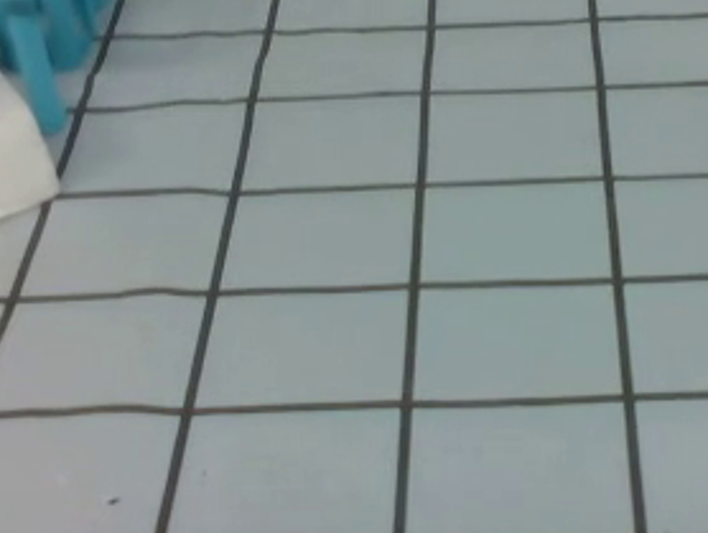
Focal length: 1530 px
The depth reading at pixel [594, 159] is 38cm.
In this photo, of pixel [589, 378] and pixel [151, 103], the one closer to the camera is pixel [589, 378].
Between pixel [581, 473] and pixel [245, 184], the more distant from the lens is pixel [245, 184].
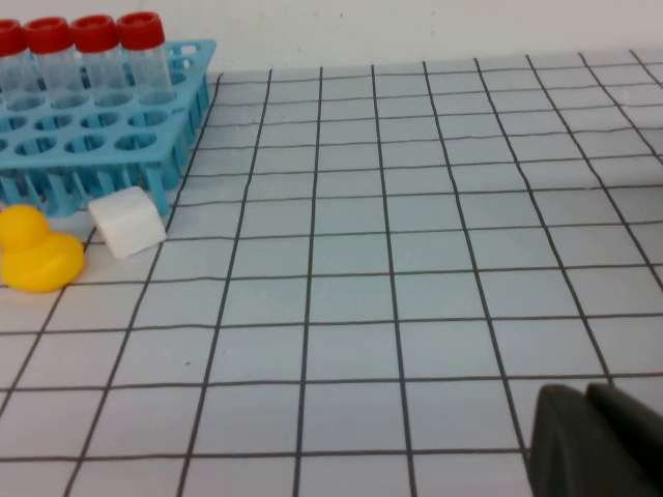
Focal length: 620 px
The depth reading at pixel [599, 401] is 10cm.
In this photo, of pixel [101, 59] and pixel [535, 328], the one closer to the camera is pixel [535, 328].
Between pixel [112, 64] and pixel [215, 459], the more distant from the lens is pixel [112, 64].
